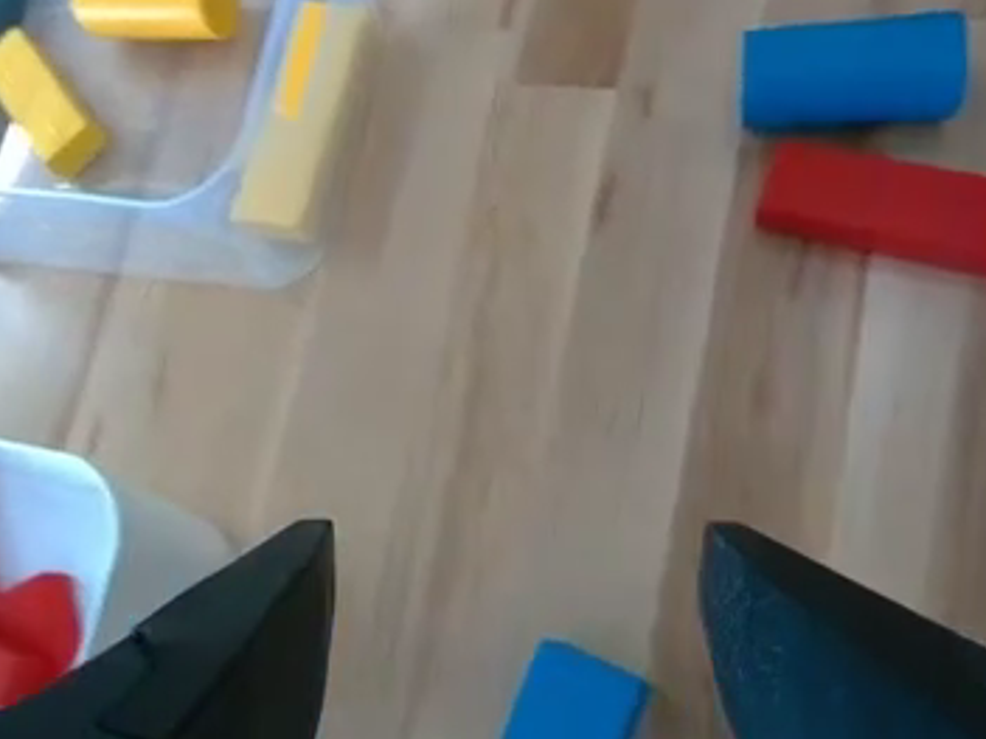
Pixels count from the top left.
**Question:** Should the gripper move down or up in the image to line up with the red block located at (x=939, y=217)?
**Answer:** up

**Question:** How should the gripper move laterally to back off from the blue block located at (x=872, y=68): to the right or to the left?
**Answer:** left

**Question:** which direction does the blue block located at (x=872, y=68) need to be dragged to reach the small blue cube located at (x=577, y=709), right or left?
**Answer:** left

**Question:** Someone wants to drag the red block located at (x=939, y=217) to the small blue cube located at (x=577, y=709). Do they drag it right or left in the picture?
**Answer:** left

